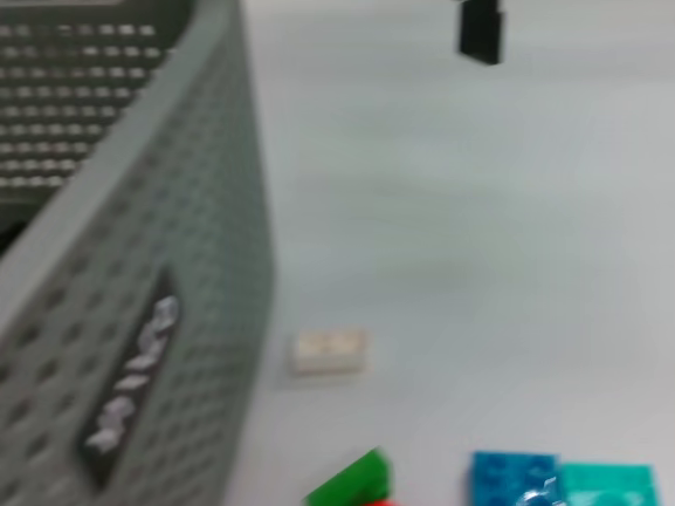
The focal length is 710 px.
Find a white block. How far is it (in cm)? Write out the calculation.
Pixel: (330, 350)
Edges: (326, 331), (328, 374)
Apparent size = √((328 − 326)² + (374 − 331)²) = 43 px
Physical size ≈ 1.8 cm
Distance = focal length × physical size ÷ apparent size = 710 × 1.8 ÷ 43 = 29.7 cm
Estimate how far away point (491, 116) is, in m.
0.471
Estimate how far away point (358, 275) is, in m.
0.355
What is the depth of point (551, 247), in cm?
36.3
